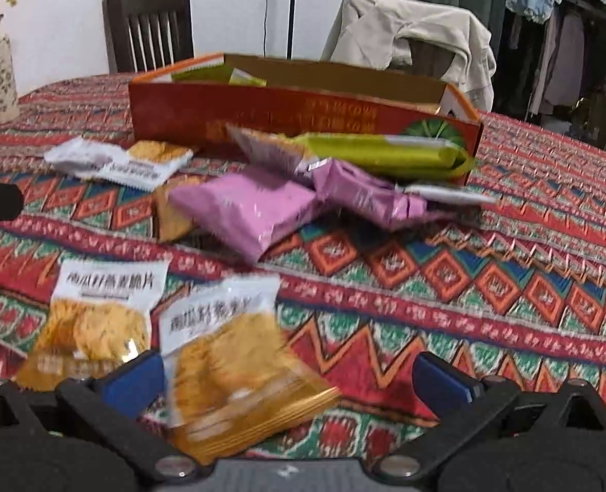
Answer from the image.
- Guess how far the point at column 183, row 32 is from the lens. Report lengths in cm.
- about 109.4 centimeters
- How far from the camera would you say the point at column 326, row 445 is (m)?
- about 0.129 meters
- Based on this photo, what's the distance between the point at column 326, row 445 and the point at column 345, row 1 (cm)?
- about 127.1 centimeters
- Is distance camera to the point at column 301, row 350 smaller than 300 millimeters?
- yep
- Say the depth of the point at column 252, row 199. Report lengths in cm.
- about 21.9 centimeters
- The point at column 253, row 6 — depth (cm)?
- about 149.1 centimeters
